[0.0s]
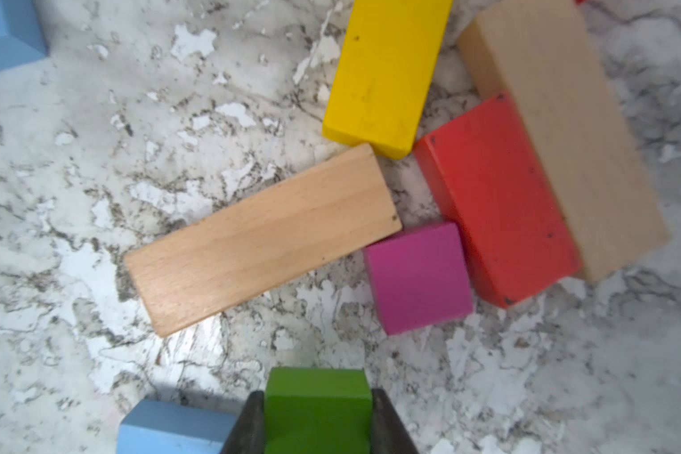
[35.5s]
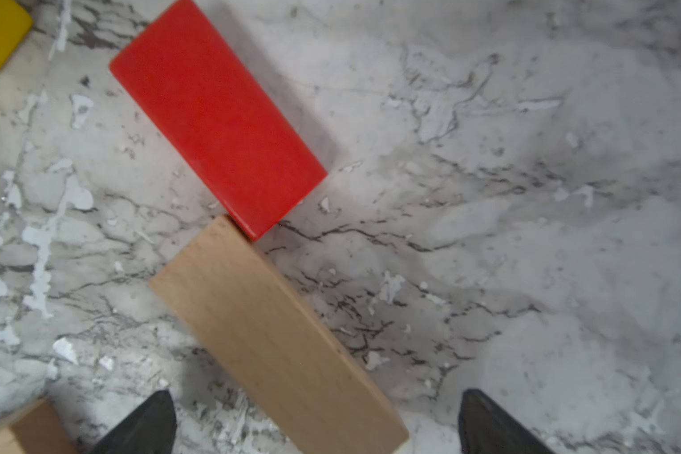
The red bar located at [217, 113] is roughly 29mm across.
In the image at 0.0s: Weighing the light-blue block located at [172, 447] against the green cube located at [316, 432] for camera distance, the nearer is the green cube.
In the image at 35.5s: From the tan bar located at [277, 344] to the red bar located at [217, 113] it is 65mm.
